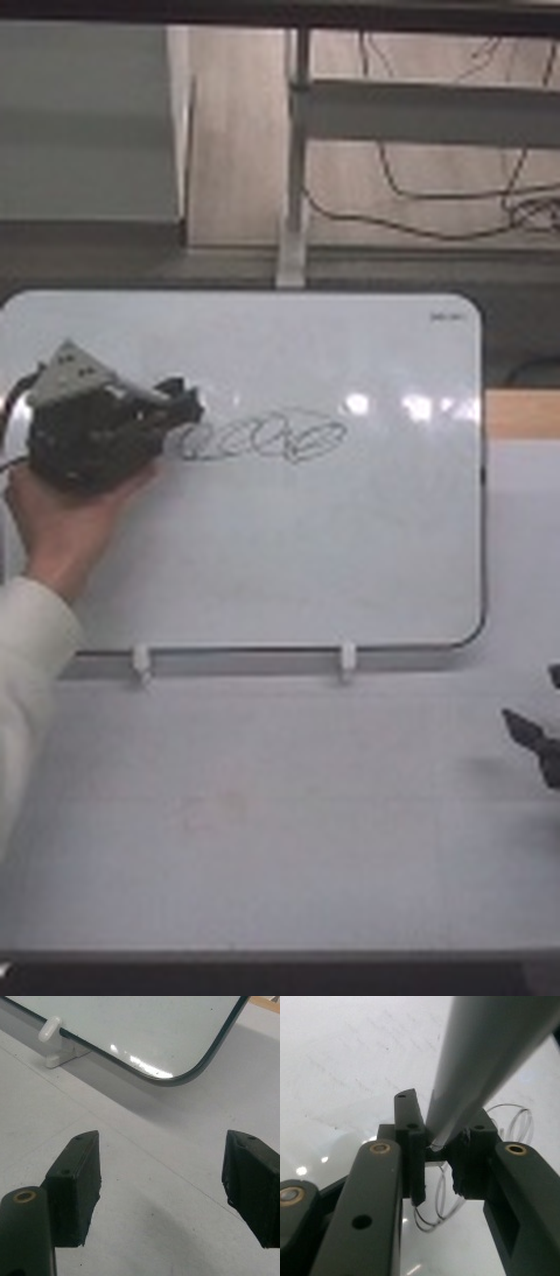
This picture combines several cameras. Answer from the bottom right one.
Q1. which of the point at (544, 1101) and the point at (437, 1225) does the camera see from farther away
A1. Between the point at (437, 1225) and the point at (544, 1101), the one that lies farther from the camera is the point at (544, 1101).

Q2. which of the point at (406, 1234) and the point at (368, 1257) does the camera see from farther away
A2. Between the point at (368, 1257) and the point at (406, 1234), the one that lies farther from the camera is the point at (406, 1234).

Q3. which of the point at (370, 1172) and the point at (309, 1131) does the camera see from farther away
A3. Between the point at (309, 1131) and the point at (370, 1172), the one that lies farther from the camera is the point at (309, 1131).

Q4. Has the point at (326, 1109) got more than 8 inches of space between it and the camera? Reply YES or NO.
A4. NO

